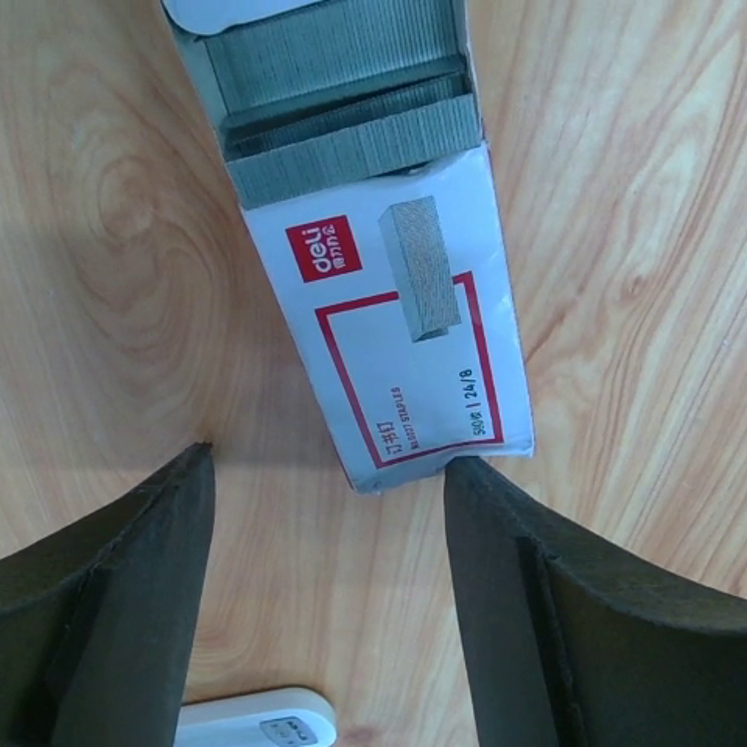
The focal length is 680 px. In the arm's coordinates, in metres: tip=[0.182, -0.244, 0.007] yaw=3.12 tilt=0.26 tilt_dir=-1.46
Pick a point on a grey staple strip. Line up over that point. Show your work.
Grey staple strip: at (411, 224)
Going straight down, the gripper lands at: (328, 453)
Offset right in the image: about 0.012 m
Offset up in the image: about 0.061 m
Image right, in the arm's axes = (cos(yaw), sin(yaw)) = (cos(3.12), sin(3.12)) = (-1.000, 0.022)
Image up, in the arm's axes = (-sin(yaw), cos(yaw)) = (-0.022, -1.000)
Move = offset right * image right + offset up * image up = 0.012 * (-1.000, 0.022) + 0.061 * (-0.022, -1.000) = (-0.013, -0.061) m
Goal = tip + move = (0.182, -0.244) + (-0.013, -0.061) = (0.169, -0.305) m
Distance to move = sqrt((-0.013)^2 + (-0.061)^2) = 0.062 m
Lined up before moving (within 0.02 m)? 0.062 >= 0.02, so no
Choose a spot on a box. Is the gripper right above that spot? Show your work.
Box: at (333, 78)
Going straight down, the gripper lands at: (328, 453)
Offset right in the image: about 0.000 m
Offset up in the image: about 0.081 m
Image right, in the arm's axes = (cos(yaw), sin(yaw)) = (cos(3.12), sin(3.12)) = (-1.000, 0.022)
Image up, in the arm's axes = (-sin(yaw), cos(yaw)) = (-0.022, -1.000)
Move = offset right * image right + offset up * image up = 0.000 * (-1.000, 0.022) + 0.081 * (-0.022, -1.000) = (-0.002, -0.081) m
Goal = tip + move = (0.182, -0.244) + (-0.002, -0.081) = (0.180, -0.325) m
Distance to move = sqrt((-0.002)^2 + (-0.081)^2) = 0.081 m
Lined up (within 0.02 m)? 0.081 >= 0.02, so no
